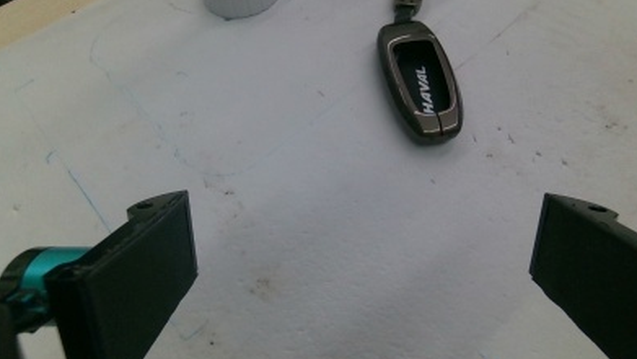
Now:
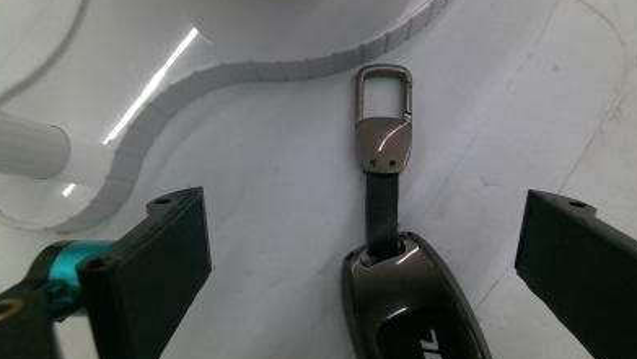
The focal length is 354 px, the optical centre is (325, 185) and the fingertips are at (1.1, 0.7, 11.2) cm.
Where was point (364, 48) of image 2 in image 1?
out of view
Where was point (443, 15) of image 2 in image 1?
out of view
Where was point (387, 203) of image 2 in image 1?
[406, 14]
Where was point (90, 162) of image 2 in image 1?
out of view
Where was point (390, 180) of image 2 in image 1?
[410, 8]
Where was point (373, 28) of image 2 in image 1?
out of view
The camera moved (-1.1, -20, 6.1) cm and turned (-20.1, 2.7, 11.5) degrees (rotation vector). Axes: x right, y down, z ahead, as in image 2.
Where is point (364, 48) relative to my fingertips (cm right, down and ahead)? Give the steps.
Match in image 1: out of view, so can't triangulate
Estimated depth ≈ 13.3 cm
Right of the camera = (x - centre x) * depth / focal length = (364 - 325) * 13.3 / 354 = 1.5 cm
Down from the camera = (y - centre y) * depth / focal length = (48 - 185) * 13.3 / 354 = -5.1 cm
Offset = (right, down, depth) - fingertips = (1.5, -5.1, 13.3) - (1.1, 0.7, 11.2) = (0.4, -5.8, 2.1) cm
Would closing now pinch that exact spot? no
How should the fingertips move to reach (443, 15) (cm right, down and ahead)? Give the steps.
Match in image 1: out of view, so can't triangulate
Estimated depth ≈ 14.3 cm
Right of the camera = (x - centre x) * depth / focal length = (443 - 325) * 14.3 / 354 = 4.8 cm
Down from the camera = (y - centre y) * depth / focal length = (15 - 185) * 14.3 / 354 = -6.9 cm
Offset = (right, down, depth) - fingertips = (4.8, -6.9, 14.3) - (1.1, 0.7, 11.2) = (3.7, -7.6, 3.1) cm
Would closing now pinch that exact spot? no
